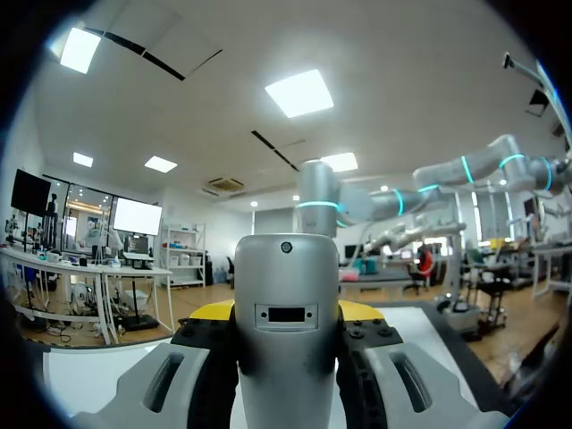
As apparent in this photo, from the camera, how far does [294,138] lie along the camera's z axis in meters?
2.674

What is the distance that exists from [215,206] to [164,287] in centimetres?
289.1

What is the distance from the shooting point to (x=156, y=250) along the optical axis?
394.1cm

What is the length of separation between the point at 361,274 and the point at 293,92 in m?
2.038

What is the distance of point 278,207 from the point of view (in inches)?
230.54

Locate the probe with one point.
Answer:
[286,335]

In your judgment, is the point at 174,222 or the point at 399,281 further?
the point at 174,222

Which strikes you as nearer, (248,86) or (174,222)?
(248,86)

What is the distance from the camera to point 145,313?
6.240ft

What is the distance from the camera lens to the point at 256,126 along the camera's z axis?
2.342 metres

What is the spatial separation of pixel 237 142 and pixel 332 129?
1.461 metres

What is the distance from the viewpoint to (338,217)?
49.0 centimetres

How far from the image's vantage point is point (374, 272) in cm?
180.7

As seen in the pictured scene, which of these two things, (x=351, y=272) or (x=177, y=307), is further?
(x=177, y=307)

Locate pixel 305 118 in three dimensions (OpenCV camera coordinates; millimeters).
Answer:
(193, -1329, 2196)

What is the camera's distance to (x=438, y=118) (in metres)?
1.710

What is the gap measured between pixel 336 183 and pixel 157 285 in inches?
195.05

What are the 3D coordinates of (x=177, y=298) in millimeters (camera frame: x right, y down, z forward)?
(-2204, 1507, 3003)
